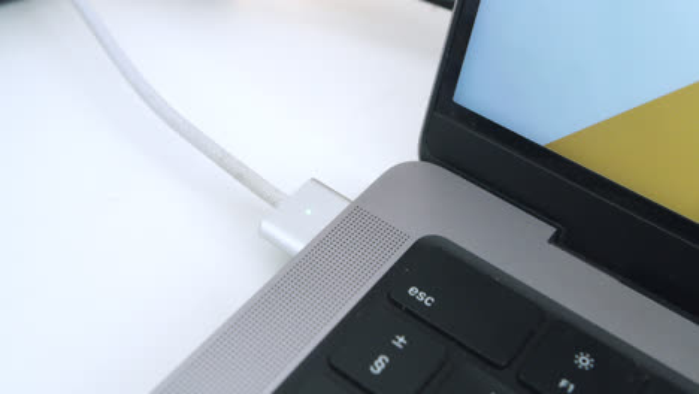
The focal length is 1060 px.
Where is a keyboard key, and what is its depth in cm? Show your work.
Pixel: (466, 305)
Edges: (404, 269), (526, 339)
Apparent size = √((526 − 404)² + (339 − 269)²) = 141 px
Physical size ≈ 2.4 cm
Distance from the camera = focal length × physical size ÷ apparent size = 1060 × 2.4 ÷ 141 = 18.0 cm
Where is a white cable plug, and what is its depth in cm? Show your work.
Pixel: (302, 217)
Edges: (269, 241), (338, 193)
Apparent size = √((338 − 269)² + (241 − 193)²) = 84 px
Physical size ≈ 1.6 cm
Distance from the camera = focal length × physical size ÷ apparent size = 1060 × 1.6 ÷ 84 = 20.2 cm
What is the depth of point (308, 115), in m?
0.240
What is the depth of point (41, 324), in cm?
19.4
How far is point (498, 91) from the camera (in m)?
0.195
